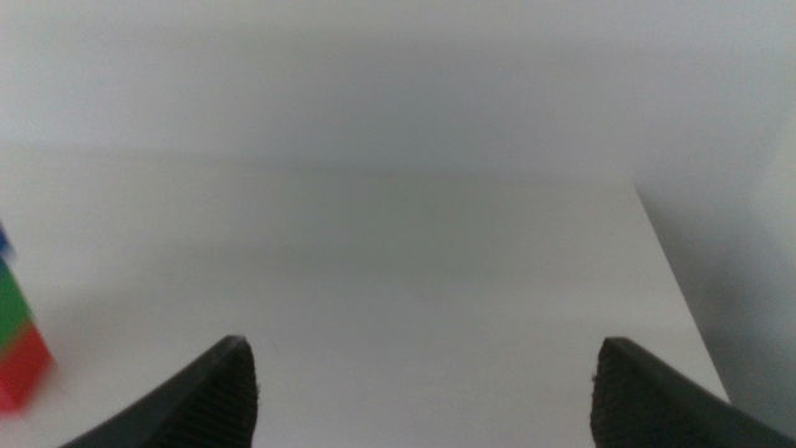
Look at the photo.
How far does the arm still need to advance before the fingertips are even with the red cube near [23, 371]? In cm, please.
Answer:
Approx. 22.9 cm.
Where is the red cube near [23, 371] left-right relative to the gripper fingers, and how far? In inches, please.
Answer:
10.5 in to the left, more or less.
